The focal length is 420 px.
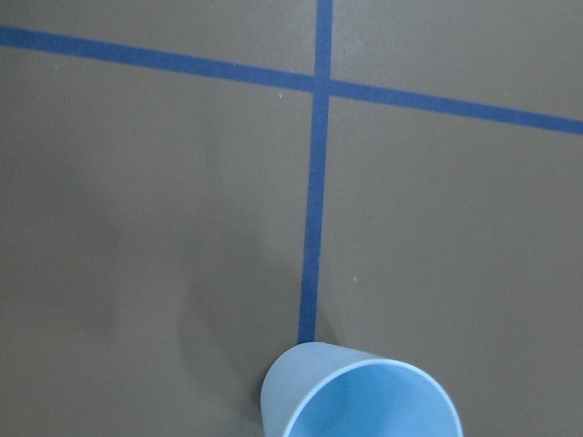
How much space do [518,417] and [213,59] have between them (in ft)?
1.044

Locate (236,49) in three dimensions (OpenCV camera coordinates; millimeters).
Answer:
(-33, -104, 257)

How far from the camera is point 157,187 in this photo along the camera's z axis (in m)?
0.242

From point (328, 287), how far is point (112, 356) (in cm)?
13.1

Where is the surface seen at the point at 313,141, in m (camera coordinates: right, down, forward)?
(0.014, -0.050, 0.267)

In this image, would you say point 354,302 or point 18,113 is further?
point 354,302

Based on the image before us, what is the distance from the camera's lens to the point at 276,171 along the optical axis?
0.853ft

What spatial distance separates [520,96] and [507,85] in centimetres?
1.3

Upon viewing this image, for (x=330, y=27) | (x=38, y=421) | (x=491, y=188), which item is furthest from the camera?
(x=491, y=188)

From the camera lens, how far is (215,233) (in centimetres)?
24.9

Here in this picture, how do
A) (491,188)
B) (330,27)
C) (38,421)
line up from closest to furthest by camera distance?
(38,421) → (330,27) → (491,188)

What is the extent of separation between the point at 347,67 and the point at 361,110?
1.14 inches

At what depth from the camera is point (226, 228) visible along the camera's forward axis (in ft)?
0.824

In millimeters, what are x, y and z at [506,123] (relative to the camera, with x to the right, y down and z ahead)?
(154, -70, 304)

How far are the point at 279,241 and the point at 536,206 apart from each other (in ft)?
0.638

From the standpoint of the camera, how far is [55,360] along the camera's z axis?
8.88 inches

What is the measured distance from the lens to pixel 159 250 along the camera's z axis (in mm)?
241

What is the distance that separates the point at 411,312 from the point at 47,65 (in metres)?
0.263

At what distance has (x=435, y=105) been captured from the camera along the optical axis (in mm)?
290

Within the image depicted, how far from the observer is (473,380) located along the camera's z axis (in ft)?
0.953

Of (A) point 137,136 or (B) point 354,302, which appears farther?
(B) point 354,302

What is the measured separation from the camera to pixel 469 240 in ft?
0.960

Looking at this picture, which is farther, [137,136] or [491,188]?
[491,188]
